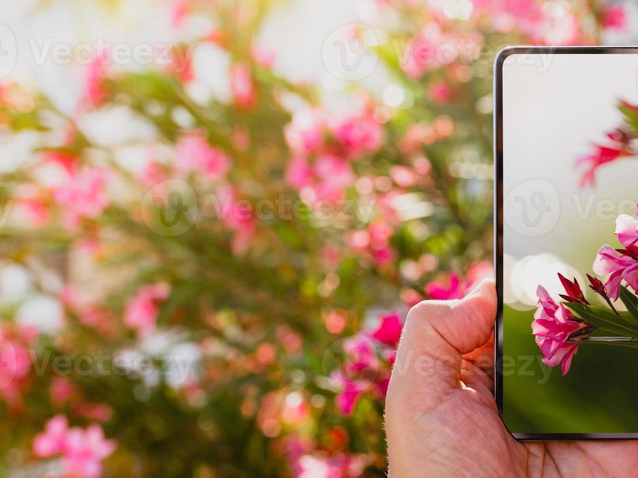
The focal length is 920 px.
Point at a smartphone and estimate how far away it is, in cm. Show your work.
Pixel: (594, 241)
Opposite edges: (591, 49), (594, 436)
Span in the image = √((594 - 591)² + (436 - 49)²) = 387 px
True span ≈ 15.8 cm
Distance = focal length · true span / span in the image = 920 · 15.8 / 387 = 37.6 cm
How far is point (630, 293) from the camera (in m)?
0.336
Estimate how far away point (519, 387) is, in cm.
37.2
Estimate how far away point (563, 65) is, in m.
0.388
